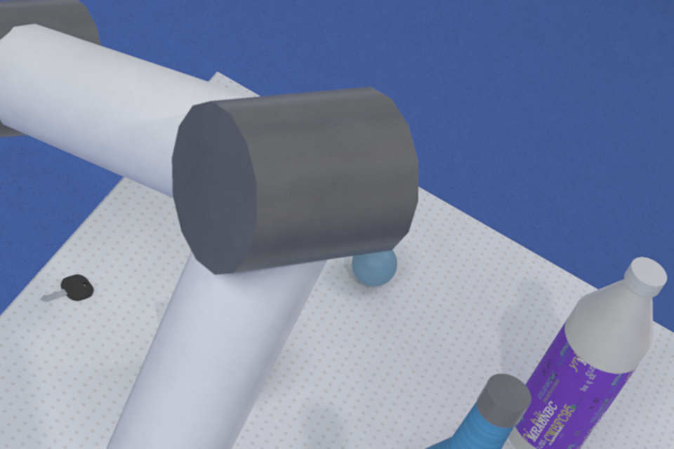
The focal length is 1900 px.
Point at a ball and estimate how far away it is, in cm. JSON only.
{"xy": [375, 267], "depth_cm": 162.5}
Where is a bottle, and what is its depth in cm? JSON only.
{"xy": [590, 360], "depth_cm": 149.0}
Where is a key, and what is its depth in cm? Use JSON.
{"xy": [72, 289], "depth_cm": 153.0}
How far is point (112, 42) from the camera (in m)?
3.081
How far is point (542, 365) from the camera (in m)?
1.540
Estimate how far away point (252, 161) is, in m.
0.874
